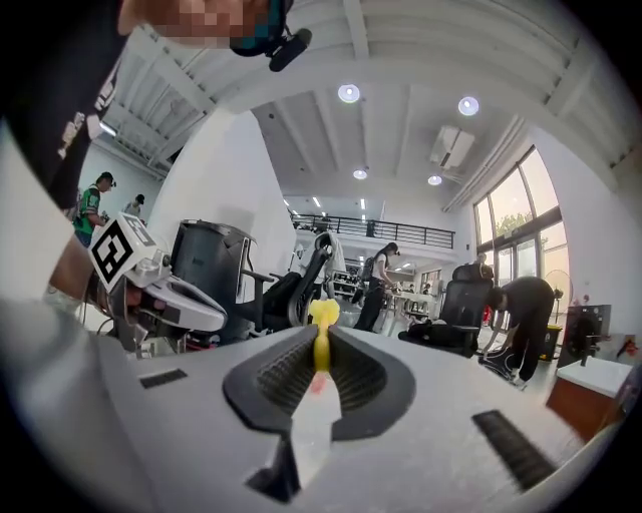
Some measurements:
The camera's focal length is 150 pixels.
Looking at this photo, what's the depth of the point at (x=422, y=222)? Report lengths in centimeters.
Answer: 579.8 cm.
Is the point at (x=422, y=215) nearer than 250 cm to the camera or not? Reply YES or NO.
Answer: NO.
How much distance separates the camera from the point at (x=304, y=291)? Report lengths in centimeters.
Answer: 107.3 cm.
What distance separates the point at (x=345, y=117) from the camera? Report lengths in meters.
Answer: 4.122 m.
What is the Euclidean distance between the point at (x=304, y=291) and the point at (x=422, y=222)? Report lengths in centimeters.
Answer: 667.2 cm.
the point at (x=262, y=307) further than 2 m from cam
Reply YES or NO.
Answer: NO.
